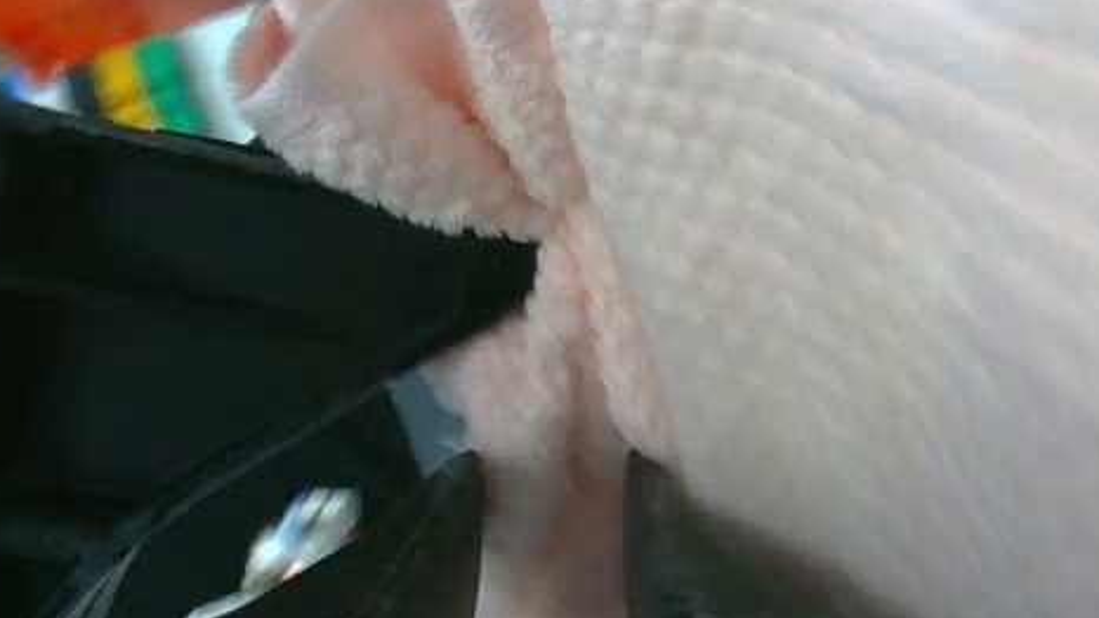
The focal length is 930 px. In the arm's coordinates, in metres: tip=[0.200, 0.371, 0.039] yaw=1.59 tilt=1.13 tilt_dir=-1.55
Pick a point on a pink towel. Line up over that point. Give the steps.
Pink towel: at (892, 116)
Where the gripper would land: (551, 475)
Offset right in the image ≈ 0.025 m
Offset up in the image ≈ 0.078 m
Image right, in the arm's axes = (cos(yaw), sin(yaw)) = (cos(1.59), sin(1.59)) = (-0.019, 1.000)
Image up, in the arm's axes = (-sin(yaw), cos(yaw)) = (-1.000, -0.019)
Move = offset right * image right + offset up * image up = 0.025 * (-0.019, 1.000) + 0.078 * (-1.000, -0.019) = (-0.078, 0.024) m
Target = tip + move = (0.200, 0.371) + (-0.078, 0.024) = (0.122, 0.395) m
Distance to move = sqrt((-0.078)^2 + 0.024^2) = 0.082 m
Lined up before moving (within 0.02 m)? 0.082 >= 0.02, so no
